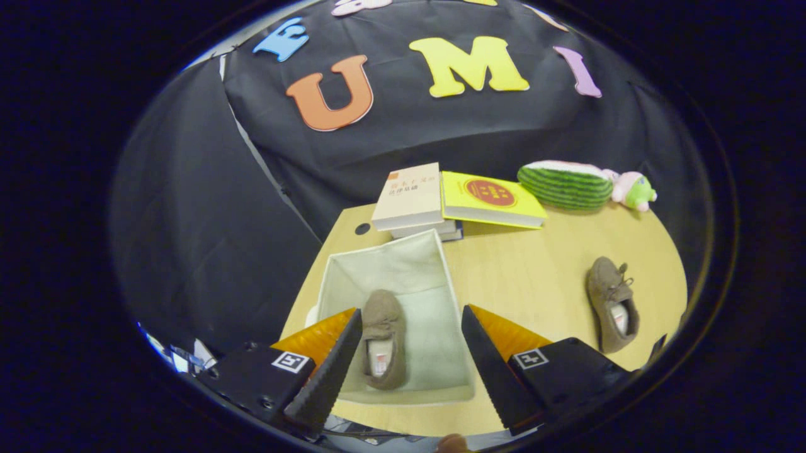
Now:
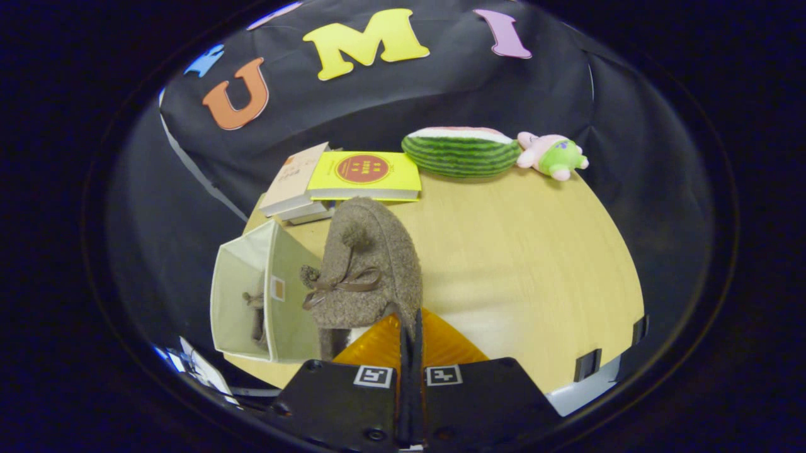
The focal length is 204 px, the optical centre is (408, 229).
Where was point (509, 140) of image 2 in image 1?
[606, 176]
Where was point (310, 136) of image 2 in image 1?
[414, 153]
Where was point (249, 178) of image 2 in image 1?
[328, 189]
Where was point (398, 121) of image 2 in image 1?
[499, 150]
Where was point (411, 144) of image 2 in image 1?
[535, 174]
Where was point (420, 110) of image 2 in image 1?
[520, 142]
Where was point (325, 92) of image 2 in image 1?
[433, 109]
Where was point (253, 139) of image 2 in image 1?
[343, 147]
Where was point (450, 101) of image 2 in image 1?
[547, 137]
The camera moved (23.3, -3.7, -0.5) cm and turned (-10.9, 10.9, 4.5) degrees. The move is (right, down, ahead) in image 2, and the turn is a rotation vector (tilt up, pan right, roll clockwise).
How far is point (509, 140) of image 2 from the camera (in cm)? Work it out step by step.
In image 1: (606, 176)
Lens distortion: too large to triangulate
Estimated depth ~ 38.6 cm
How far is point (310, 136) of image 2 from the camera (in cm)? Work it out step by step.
In image 1: (414, 153)
Lens distortion: too large to triangulate
Estimated depth ~ 60.9 cm
